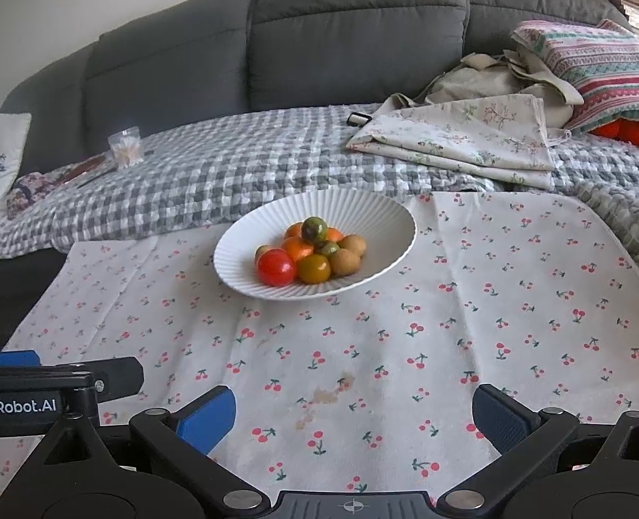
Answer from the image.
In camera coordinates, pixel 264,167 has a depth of 544 mm.
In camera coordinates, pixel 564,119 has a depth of 526 mm.
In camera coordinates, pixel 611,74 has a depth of 460 mm.
